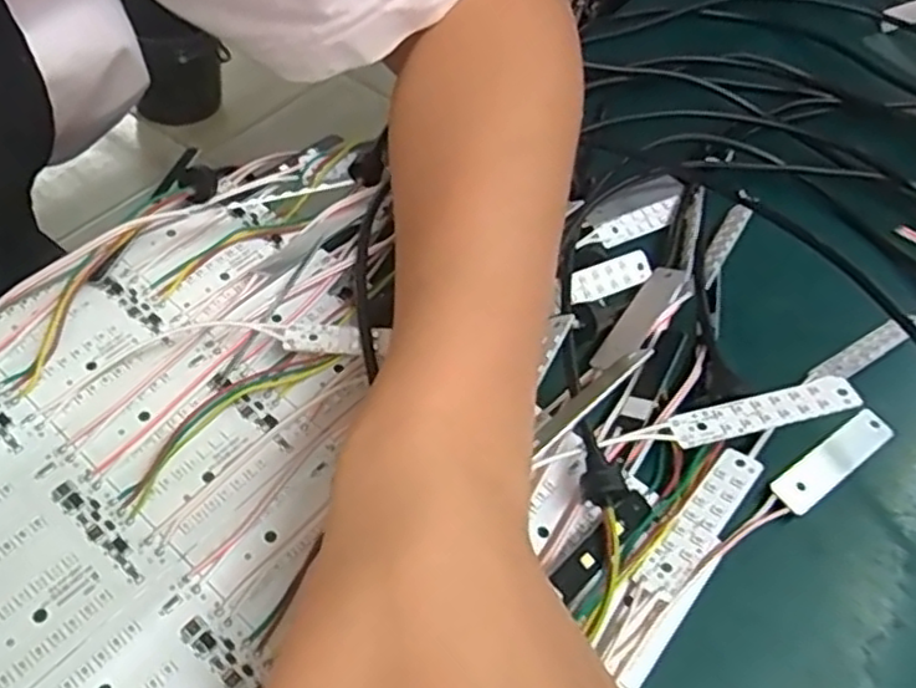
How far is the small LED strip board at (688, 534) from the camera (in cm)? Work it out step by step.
Endpoints: (753, 457), (644, 591)
Actual size ~ 5.2 cm
Apparent size = sqrt((753 - 644)**2 + (591 - 457)**2) = 173 px
Focal length ~ 770 px
Depth = focal length * actual size / apparent size = 770 * 5.2 / 173 = 23.1 cm
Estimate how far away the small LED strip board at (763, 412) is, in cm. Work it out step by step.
Endpoints: (672, 435), (854, 389)
Actual size ~ 6.0 cm
Apparent size = sqrt((854 - 672)**2 + (435 - 389)**2) = 188 px
Depth = focal length * actual size / apparent size = 770 * 6.0 / 188 = 24.6 cm
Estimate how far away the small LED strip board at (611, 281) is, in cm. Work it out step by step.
Endpoints: (570, 293), (650, 264)
Actual size ~ 3.2 cm
Apparent size = sqrt((650 - 570)**2 + (293 - 264)**2) = 85 px
Depth = focal length * actual size / apparent size = 770 * 3.2 / 85 = 29.0 cm
